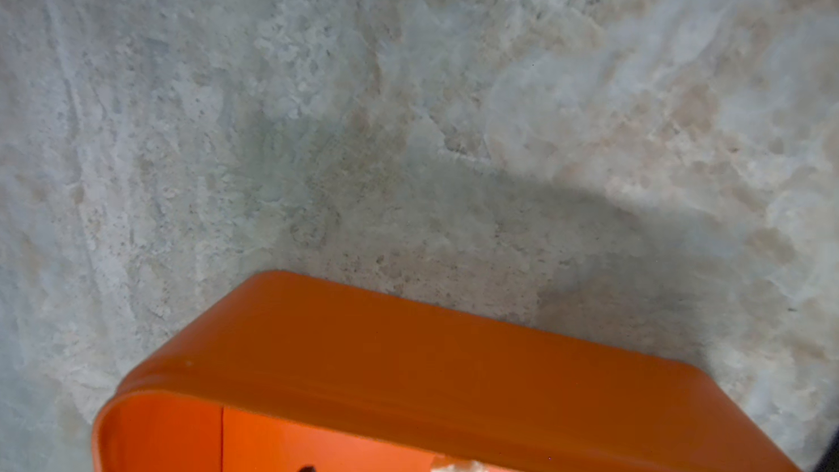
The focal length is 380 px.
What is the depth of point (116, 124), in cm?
12.1
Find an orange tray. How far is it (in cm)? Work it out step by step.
Position in the image: (339, 378)
Opposite edges: (93, 434), (763, 434)
Span in pixels = 763 - 93 = 670 px
True span ≈ 16.8 cm
Distance from the camera = focal length × true span / span in pixels = 380 × 16.8 / 670 = 9.5 cm
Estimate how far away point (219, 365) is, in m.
0.085
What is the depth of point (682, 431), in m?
0.098
